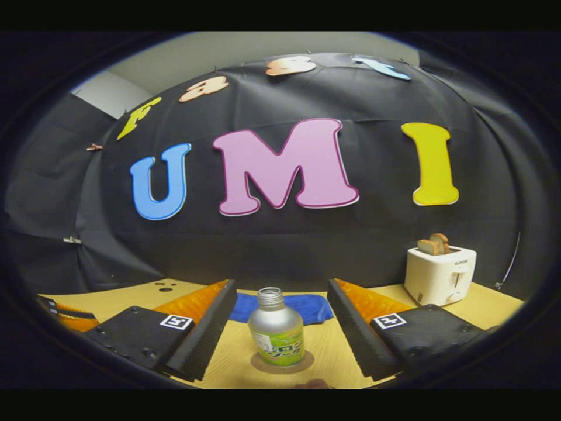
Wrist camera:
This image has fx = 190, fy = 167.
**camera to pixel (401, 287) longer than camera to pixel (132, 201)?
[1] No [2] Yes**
[1]

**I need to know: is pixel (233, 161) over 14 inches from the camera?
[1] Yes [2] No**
[1]

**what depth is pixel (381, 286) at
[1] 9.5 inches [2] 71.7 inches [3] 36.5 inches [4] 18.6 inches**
[4]

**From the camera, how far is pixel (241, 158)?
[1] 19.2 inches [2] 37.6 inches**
[1]

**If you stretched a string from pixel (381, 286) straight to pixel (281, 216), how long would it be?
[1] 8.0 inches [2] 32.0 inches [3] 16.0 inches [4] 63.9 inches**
[3]

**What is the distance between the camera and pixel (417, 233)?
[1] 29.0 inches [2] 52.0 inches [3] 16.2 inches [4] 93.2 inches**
[3]

